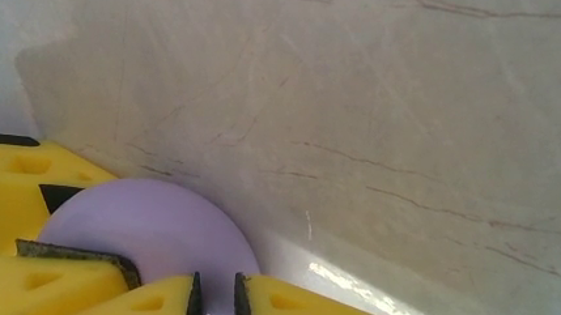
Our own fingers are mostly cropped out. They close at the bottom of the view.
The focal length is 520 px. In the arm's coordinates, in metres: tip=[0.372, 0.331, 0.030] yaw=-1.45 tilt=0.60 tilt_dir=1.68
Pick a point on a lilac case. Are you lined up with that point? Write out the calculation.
Lilac case: pixel (149, 216)
Spot straight below the gripper: (230, 285)
Offset right in the picture ≈ -0.017 m
Offset up in the picture ≈ 0.010 m
Picture right, in the arm's axes = (cos(yaw), sin(yaw)) = (cos(-1.45), sin(-1.45)) = (0.121, -0.993)
Picture up, in the arm's axes = (-sin(yaw), cos(yaw)) = (0.993, 0.121)
Move = offset right × picture right + offset up × picture up = -0.017 × (0.121, -0.993) + 0.010 × (0.993, 0.121) = (0.008, 0.018) m
New position = tip + move = (0.372, 0.331) + (0.008, 0.018) = (0.380, 0.349) m
Distance to move = √(0.008² + 0.018²) = 0.01970 m
Lined up (within 0.02 m)? 0.01970 < 0.02, so yes
